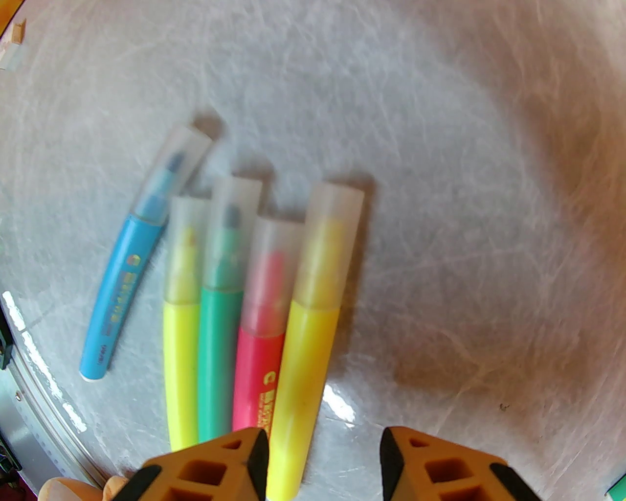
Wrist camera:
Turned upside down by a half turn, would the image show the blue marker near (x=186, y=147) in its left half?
no
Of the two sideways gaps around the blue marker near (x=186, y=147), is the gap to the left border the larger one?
no
